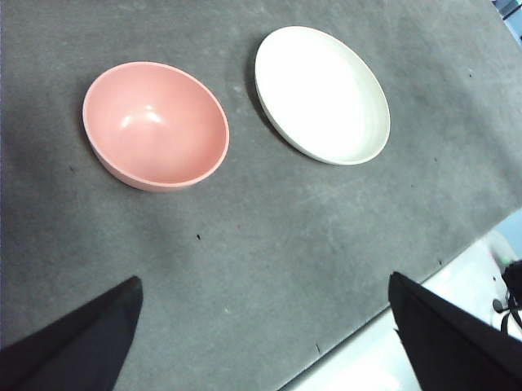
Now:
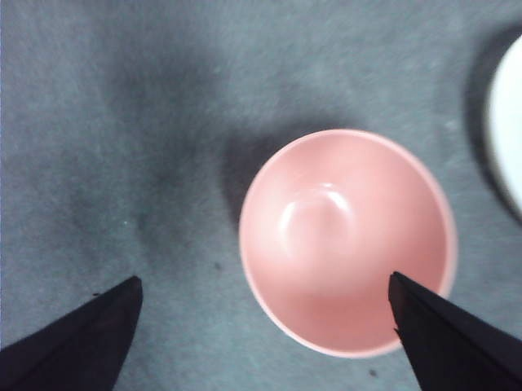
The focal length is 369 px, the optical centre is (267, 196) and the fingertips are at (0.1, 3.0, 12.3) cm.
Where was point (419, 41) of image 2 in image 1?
[211, 39]
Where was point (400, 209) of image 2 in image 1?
[201, 123]
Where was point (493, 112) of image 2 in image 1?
[255, 75]
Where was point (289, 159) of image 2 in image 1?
[118, 79]
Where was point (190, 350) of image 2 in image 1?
[52, 225]
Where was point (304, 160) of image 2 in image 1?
[131, 84]
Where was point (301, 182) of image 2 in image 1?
[130, 102]
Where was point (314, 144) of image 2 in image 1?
[136, 71]
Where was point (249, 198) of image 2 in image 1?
[87, 99]
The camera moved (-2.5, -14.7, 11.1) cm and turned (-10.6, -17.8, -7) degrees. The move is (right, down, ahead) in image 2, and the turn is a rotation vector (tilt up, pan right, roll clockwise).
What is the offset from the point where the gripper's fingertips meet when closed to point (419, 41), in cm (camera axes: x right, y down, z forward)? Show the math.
Same point in image 1: (211, 39)
Lens distortion: small
With the camera's turn undone = (211, 39) rotated by (10.6, 17.8, 7) degrees = (353, -51)
Parallax in y = -51 - 41 = -92 px
Pixels from centre = -51 - 196 = -247 px
Depth = (focal length · move down - pixels from centre · move ahead) / parallax = (369 · (-14.7) - (-247) · 11.1) / (-92) = (-5424.3 - (-2741.7)) / (-92) = -2682.6 / (-92) = 29.2 cm
Right of the camera ≈ 11.9 cm
Down from the camera ≈ -12.1 cm
From the fingertips = (right, down, depth) - fingertips = (11.9, -12.1, 29.2) - (0.1, 3.0, 12.3) = (11.8, -15.1, 16.9) cm
Between the fingers? no
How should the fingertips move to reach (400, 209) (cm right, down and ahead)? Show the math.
Same point in image 1: (201, 123)
Lens distortion: small
With the camera's turn undone = (201, 123) rotated by (10.6, 17.8, 7) degrees = (331, 48)
Parallax in y = 48 - 209 = -161 px
Pixels from centre = 48 - 196 = -148 px
Depth = (focal length · move down - pixels from centre · move ahead) / parallax = (369 · (-14.7) - (-148) · 11.1) / (-161) = (-5424.3 - (-1642.8)) / (-161) = -3781.5 / (-161) = 23.5 cm
Right of the camera = (x - centre x) · depth / focal length = (400 - 267) · 23.5 / 369 = 8.5 cm
Down from the camera = (y - centre y) · depth / focal length = (209 - 196) · 23.5 / 369 = 0.8 cm
From the fingertips = (right, down, depth) - fingertips = (8.5, 0.8, 23.5) - (0.1, 3.0, 12.3) = (8.4, -2.2, 11.2) cm
Between the fingers? no
